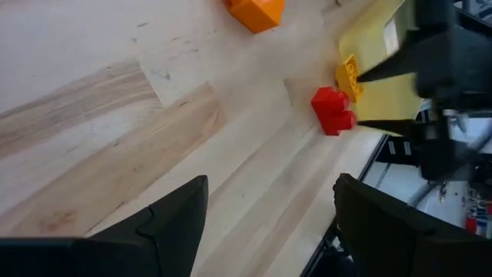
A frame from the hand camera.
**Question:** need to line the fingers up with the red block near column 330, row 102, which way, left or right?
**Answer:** right

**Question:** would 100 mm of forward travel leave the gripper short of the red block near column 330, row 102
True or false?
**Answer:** true

